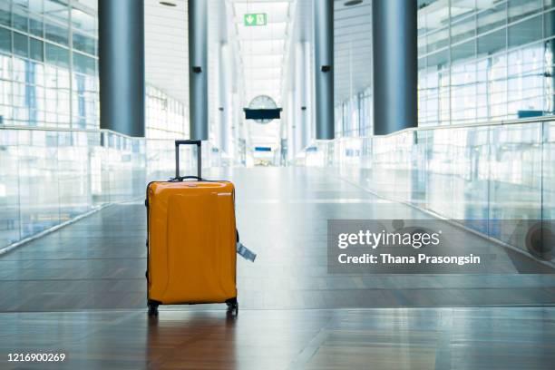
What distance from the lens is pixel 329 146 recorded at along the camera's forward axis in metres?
28.0

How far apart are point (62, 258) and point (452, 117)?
24785mm

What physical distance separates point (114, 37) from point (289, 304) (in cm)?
1167

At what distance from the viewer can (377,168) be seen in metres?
14.7

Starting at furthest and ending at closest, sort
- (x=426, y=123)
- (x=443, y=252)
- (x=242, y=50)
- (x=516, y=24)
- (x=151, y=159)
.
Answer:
(x=242, y=50)
(x=426, y=123)
(x=516, y=24)
(x=151, y=159)
(x=443, y=252)

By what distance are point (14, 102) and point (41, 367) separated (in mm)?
22621

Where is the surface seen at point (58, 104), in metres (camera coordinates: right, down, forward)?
(-9.07, -3.32, 27.45)

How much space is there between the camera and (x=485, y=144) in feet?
25.1

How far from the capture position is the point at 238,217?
1002 cm

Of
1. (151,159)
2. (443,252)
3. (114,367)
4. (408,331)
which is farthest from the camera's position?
(151,159)

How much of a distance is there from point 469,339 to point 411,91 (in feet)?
39.4

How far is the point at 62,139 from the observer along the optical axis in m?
9.20

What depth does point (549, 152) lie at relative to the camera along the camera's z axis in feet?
19.7

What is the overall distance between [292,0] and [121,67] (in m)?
21.3

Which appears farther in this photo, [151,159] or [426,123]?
[426,123]

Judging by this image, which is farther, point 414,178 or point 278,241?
point 414,178

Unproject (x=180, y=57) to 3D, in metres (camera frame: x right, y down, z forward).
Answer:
(-6.83, -9.01, 46.84)

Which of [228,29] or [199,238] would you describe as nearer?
[199,238]

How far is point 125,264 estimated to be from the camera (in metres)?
6.07

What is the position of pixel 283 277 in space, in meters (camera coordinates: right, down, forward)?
(0.05, 0.76, 5.43)

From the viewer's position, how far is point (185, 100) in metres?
66.8

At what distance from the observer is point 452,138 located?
8.87m

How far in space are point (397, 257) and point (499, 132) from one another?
198 cm
